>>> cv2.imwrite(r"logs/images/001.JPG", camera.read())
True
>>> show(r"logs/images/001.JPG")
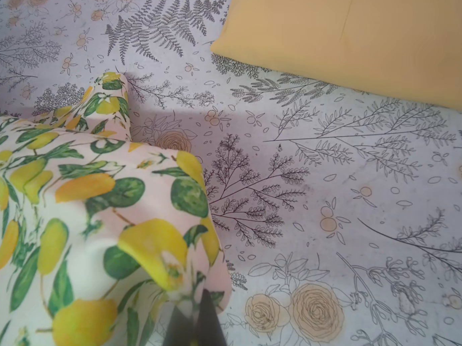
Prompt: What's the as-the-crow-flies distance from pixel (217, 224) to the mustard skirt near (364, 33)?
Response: 21.4 cm

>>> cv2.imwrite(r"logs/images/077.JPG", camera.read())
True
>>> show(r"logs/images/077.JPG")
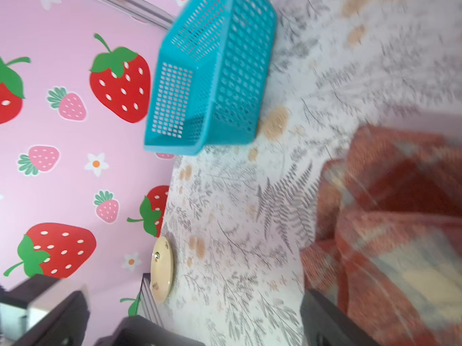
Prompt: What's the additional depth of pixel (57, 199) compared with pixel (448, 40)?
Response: 33.5 cm

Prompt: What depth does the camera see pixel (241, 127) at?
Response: 33.0 cm

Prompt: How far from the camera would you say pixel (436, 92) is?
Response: 20.0 cm

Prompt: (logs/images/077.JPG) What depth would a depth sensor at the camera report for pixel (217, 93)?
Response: 28.4 cm

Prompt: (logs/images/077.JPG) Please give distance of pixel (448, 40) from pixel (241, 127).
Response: 20.0 cm

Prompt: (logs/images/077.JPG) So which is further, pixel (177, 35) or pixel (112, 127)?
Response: pixel (112, 127)

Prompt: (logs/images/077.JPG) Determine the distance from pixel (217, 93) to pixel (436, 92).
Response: 19.4 cm

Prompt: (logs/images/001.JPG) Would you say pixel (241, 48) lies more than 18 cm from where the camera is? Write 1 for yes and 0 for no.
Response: 1

